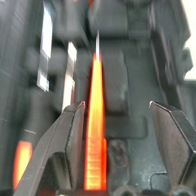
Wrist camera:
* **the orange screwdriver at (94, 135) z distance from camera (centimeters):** 10.0
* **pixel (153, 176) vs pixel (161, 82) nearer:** pixel (153, 176)
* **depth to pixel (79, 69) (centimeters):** 12.6
